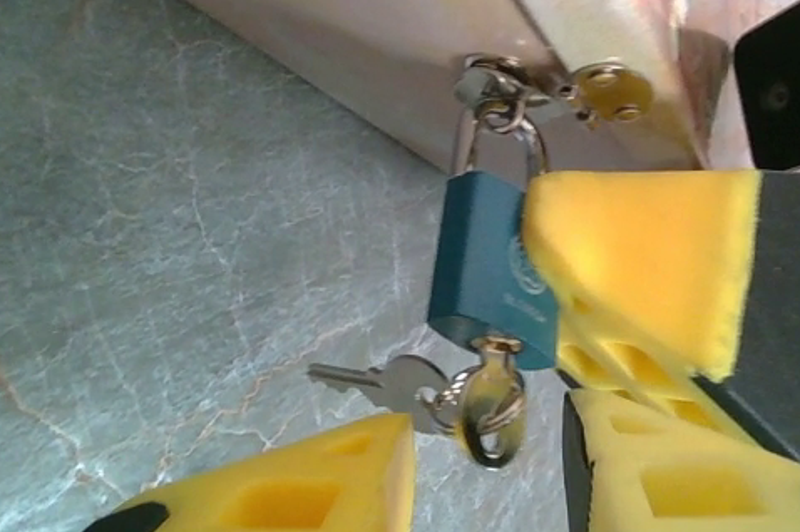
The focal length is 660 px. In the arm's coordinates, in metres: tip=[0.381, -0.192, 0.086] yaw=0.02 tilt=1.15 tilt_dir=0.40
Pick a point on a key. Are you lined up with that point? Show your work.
Key: at (496, 397)
Going straight down, the gripper lands at: (461, 420)
Error right in the picture ≈ 0.007 m
Error up in the picture ≈ 0.001 m
Picture right, in the arm's axes = (cos(yaw), sin(yaw)) = (cos(0.02), sin(0.02)) = (1.000, 0.020)
Picture up, in the arm's axes = (-sin(yaw), cos(yaw)) = (-0.020, 1.000)
Move = error right × picture right + error up × picture up = 0.007 × (1.000, 0.020) + 0.001 × (-0.020, 1.000) = (0.007, 0.001) m
Goal = tip + move = (0.381, -0.192) + (0.007, 0.001) = (0.388, -0.191) m
Distance to move = √(0.007² + 0.001²) = 0.007 m
Lined up (within 0.02 m)? 0.007 < 0.02, so yes
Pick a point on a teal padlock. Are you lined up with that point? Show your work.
Teal padlock: at (484, 265)
Going straight down, the gripper lands at: (461, 420)
Error right in the picture ≈ 0.008 m
Error up in the picture ≈ 0.021 m
Picture right, in the arm's axes = (cos(yaw), sin(yaw)) = (cos(0.02), sin(0.02)) = (1.000, 0.020)
Picture up, in the arm's axes = (-sin(yaw), cos(yaw)) = (-0.020, 1.000)
Move = error right × picture right + error up × picture up = 0.008 × (1.000, 0.020) + 0.021 × (-0.020, 1.000) = (0.008, 0.021) m
Goal = tip + move = (0.381, -0.192) + (0.008, 0.021) = (0.389, -0.171) m
Distance to move = √(0.008² + 0.021²) = 0.022 m
Lined up (within 0.02 m)? 0.022 ≥ 0.02, so no
